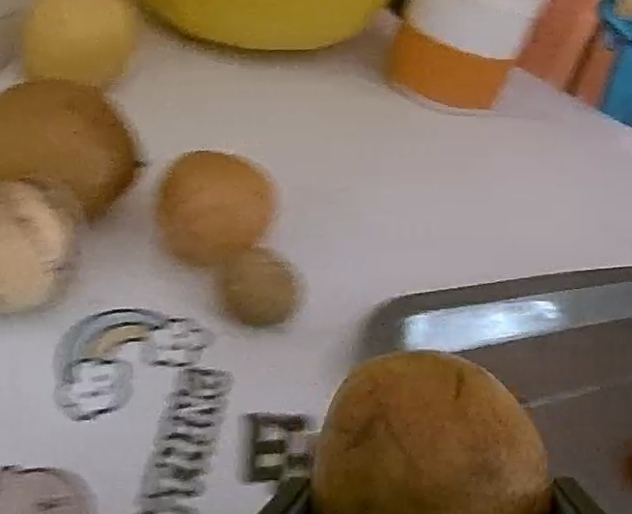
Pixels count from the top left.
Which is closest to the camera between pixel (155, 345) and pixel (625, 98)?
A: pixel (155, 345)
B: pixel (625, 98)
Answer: A: pixel (155, 345)
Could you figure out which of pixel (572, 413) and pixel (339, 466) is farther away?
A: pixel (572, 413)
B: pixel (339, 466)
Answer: A: pixel (572, 413)
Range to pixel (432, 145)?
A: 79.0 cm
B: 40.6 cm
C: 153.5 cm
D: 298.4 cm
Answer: B: 40.6 cm
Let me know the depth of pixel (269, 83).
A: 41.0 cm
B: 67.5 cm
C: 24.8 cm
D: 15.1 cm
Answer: A: 41.0 cm
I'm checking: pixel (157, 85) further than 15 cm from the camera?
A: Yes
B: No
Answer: A: Yes
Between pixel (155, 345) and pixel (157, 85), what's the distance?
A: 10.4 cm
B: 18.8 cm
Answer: B: 18.8 cm
